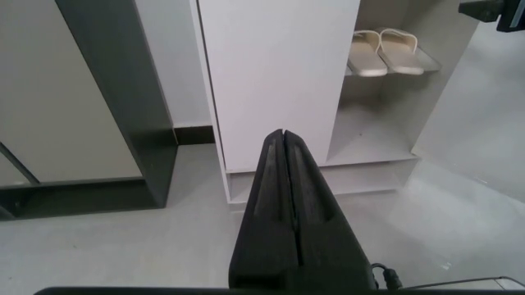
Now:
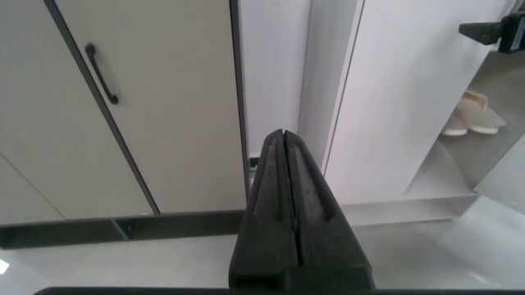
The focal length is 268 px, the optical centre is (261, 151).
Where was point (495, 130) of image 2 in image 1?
[420, 70]
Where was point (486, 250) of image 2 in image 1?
[429, 222]
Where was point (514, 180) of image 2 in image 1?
[450, 135]
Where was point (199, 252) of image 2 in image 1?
[98, 230]
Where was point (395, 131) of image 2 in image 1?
[289, 66]
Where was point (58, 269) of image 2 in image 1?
out of view
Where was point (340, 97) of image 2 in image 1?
[199, 14]
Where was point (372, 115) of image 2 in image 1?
[250, 41]
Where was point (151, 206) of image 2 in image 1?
[24, 175]
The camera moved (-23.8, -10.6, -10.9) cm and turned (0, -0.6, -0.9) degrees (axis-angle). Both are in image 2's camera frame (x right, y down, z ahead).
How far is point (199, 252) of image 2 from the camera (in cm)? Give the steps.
In image 1: (98, 230)
Lens distortion: small
Without the rotation = (98, 230) rotated by (0, 0.6, 0.9) degrees = (101, 227)
Shift in x = 101 - 199 = -98 px
Pixels from centre = 101 - 261 = -160 px
Depth = (focal length * move right - pixels from centre * move ahead) / shift = (268 * (-23.8) - (-160) * (-10.9)) / (-98) = (-6378.4 - 1744) / (-98) = -8122.4 / (-98) = 82.9 cm
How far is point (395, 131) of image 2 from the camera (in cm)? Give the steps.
In image 1: (289, 66)
Lens distortion: small
Without the rotation = (289, 66) rotated by (0, 0.6, 0.9) degrees = (293, 66)
Shift in x = 293 - 395 = -102 px
Pixels from centre = 293 - 261 = 32 px
Depth = (focal length * move right - pixels from centre * move ahead) / shift = (268 * (-23.8) - 32 * (-10.9)) / (-102) = (-6378.4 - (-348.8)) / (-102) = -6029.6 / (-102) = 59.1 cm
